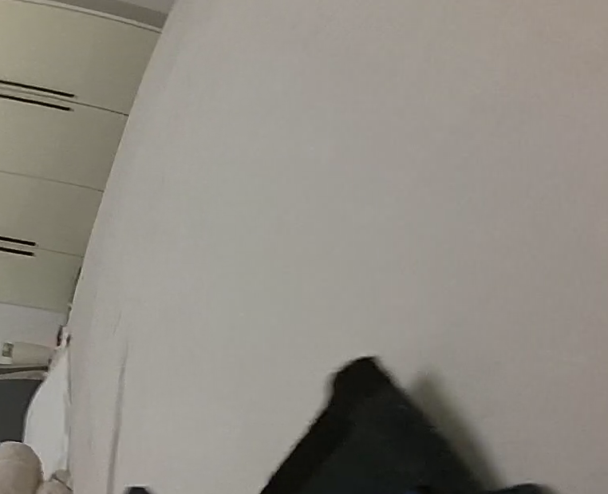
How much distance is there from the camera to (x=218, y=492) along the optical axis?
249 mm

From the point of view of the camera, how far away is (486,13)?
15.1cm

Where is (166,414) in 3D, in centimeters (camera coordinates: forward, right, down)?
(36.1, -11.0, 13.0)

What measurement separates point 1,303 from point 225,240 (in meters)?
2.452

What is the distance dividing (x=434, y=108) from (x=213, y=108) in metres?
0.302

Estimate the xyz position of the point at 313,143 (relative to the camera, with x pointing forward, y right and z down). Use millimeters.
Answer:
(242, 5, -52)

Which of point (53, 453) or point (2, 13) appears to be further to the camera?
point (2, 13)

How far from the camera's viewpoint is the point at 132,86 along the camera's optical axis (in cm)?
192.0

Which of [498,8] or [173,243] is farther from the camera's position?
[173,243]

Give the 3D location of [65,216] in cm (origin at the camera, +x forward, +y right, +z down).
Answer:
(212.4, -110.7, -18.9)

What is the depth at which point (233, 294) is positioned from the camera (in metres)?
0.290

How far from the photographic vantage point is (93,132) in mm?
1962

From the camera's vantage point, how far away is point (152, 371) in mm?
422

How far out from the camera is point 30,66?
1.696m

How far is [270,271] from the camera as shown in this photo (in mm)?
252

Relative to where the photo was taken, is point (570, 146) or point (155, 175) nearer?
point (570, 146)

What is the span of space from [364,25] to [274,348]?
16.6cm

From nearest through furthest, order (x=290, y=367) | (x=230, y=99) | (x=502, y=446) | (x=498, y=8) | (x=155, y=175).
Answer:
(x=502, y=446) < (x=498, y=8) < (x=290, y=367) < (x=230, y=99) < (x=155, y=175)

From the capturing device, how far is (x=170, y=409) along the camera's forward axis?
0.355 meters

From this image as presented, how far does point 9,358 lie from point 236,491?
217.9cm

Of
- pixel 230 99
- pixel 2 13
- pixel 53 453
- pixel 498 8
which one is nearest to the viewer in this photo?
pixel 498 8

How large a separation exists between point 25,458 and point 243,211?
91.3 centimetres

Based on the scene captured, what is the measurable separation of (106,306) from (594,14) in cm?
77.6
